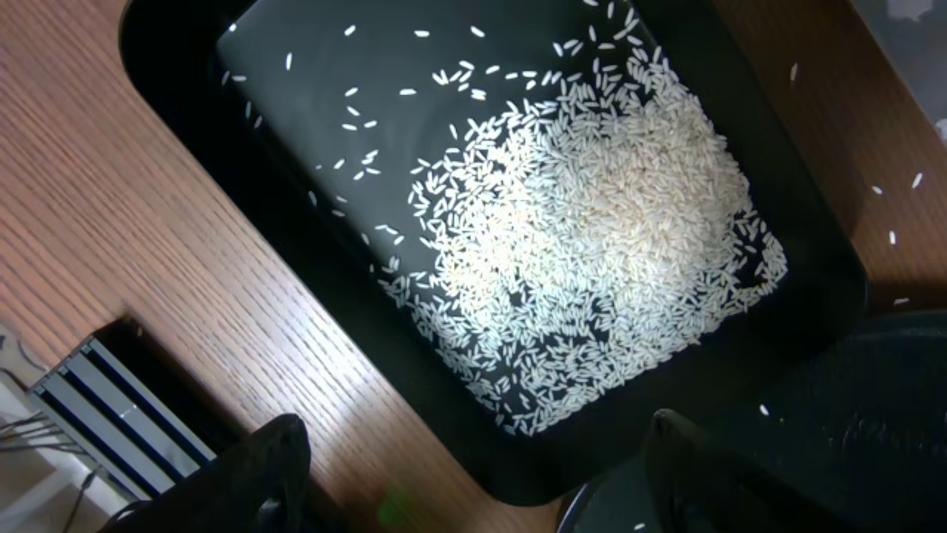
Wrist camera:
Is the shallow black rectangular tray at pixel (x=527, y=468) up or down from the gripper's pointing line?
Down.
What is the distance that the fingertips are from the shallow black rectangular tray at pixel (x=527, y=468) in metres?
0.171 meters.
